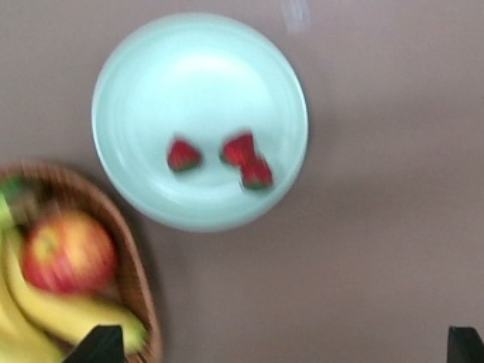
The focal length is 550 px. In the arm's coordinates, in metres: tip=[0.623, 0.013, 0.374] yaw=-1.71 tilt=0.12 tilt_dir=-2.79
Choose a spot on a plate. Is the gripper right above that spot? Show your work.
Plate: pixel (184, 75)
Going straight down, the gripper lands at: (290, 124)
Offset right in the picture ≈ -0.099 m
Offset up in the picture ≈ 0.048 m
Picture right, in the arm's axes = (cos(yaw), sin(yaw)) = (cos(-1.71), sin(-1.71)) = (-0.139, -0.990)
Picture up, in the arm's axes = (-sin(yaw), cos(yaw)) = (0.990, -0.139)
Move = offset right × picture right + offset up × picture up = -0.099 × (-0.139, -0.990) + 0.048 × (0.990, -0.139) = (0.061, 0.091) m
Target = tip + move = (0.623, 0.013) + (0.061, 0.091) = (0.684, 0.104) m
Distance to move = √(0.061² + 0.091²) = 0.110 m
Lined up (within 0.02 m)? 0.110 ≥ 0.02, so no
